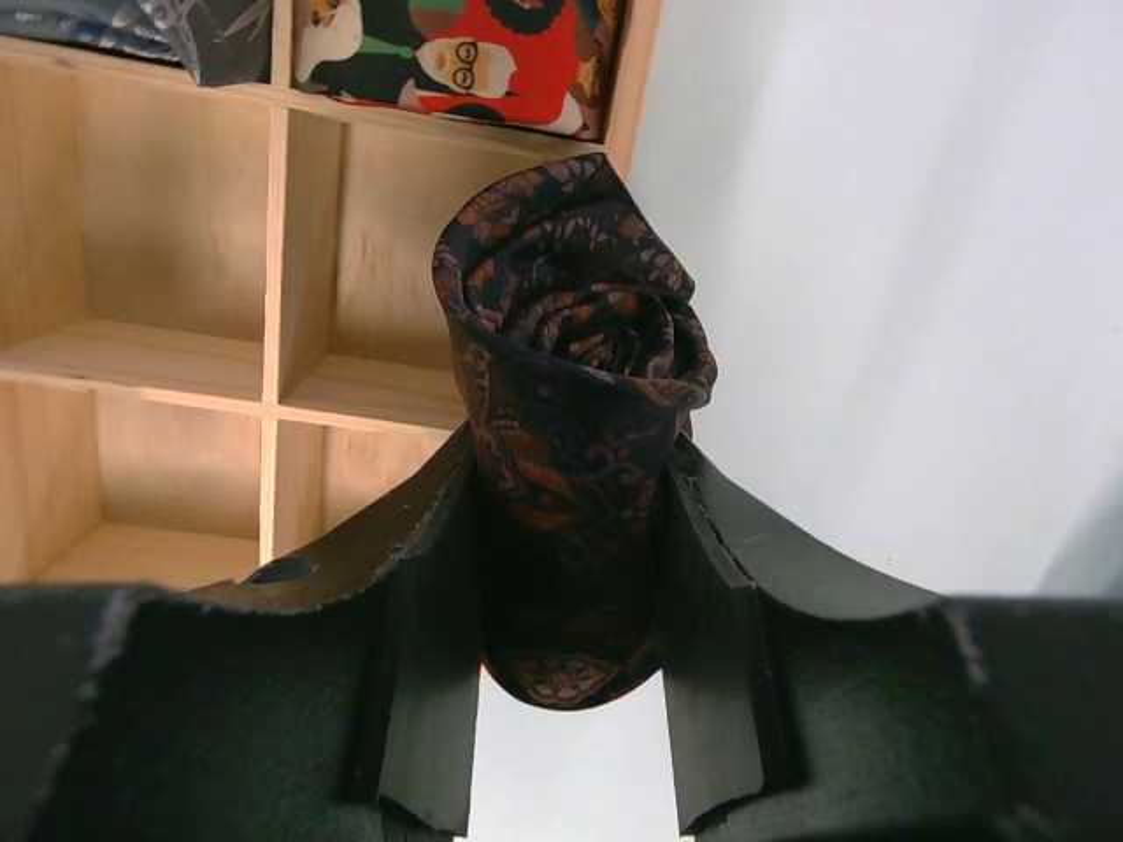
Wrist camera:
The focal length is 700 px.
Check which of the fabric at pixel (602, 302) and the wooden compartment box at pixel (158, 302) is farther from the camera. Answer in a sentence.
That's the wooden compartment box.
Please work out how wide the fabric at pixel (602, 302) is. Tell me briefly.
About 3.4 cm.
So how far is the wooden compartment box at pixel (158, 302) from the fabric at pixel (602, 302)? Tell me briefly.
About 16.2 cm.
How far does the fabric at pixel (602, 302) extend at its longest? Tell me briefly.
About 9.5 cm, I think.
